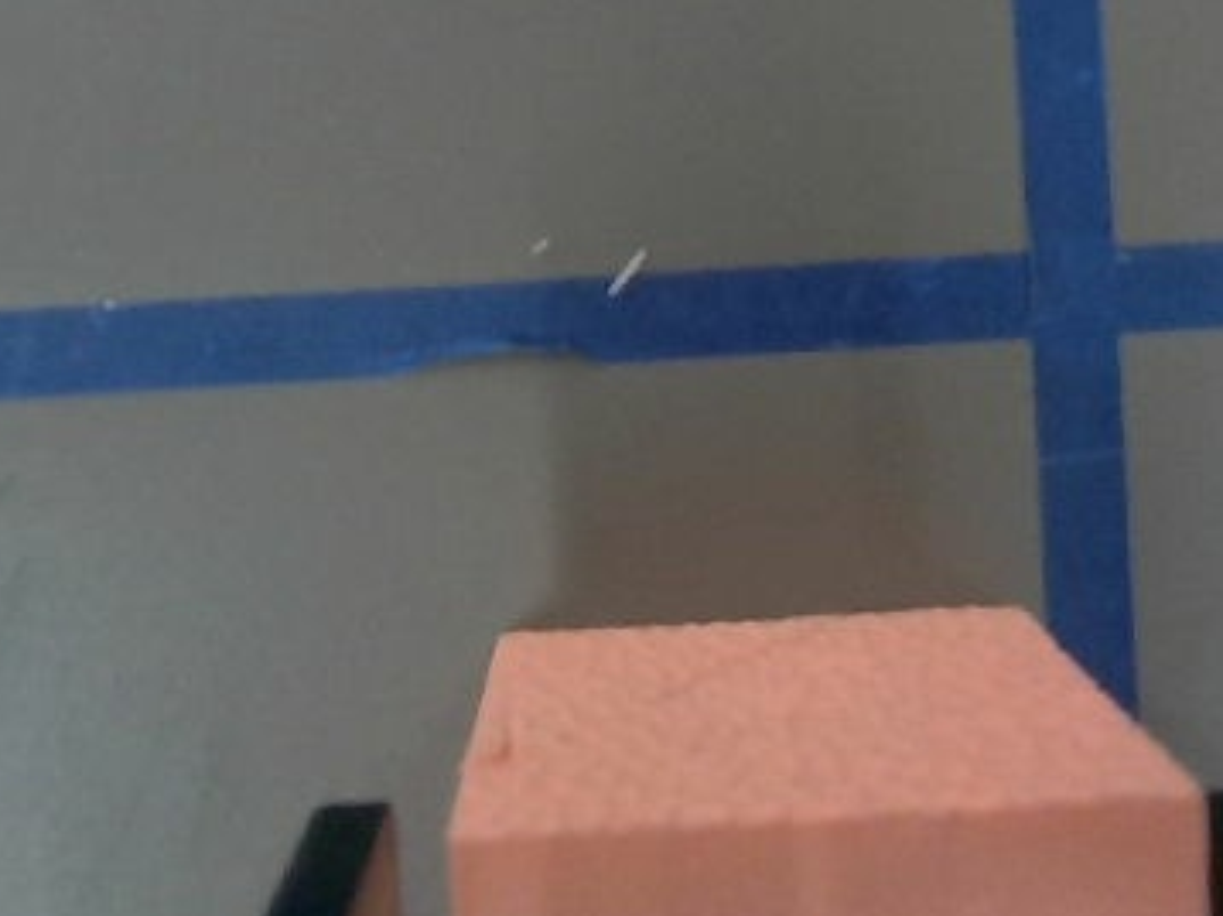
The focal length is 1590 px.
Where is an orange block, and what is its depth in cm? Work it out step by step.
Pixel: (811, 904)
Opposite edges: (449, 856), (1207, 856)
Size in pixels = 1207 - 449 = 758 px
Real size: about 5.7 cm
Depth = focal length * real size / size in pixels = 1590 * 5.7 / 758 = 12.0 cm
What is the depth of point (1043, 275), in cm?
17.8
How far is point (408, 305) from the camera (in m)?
0.176
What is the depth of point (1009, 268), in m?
0.178
